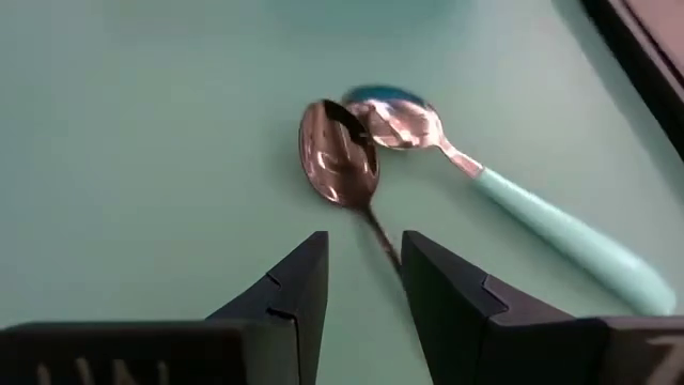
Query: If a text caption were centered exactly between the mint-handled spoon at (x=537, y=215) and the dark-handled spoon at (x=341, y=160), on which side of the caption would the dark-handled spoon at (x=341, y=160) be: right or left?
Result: left
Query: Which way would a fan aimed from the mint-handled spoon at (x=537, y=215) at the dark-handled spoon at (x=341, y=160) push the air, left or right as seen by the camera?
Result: left
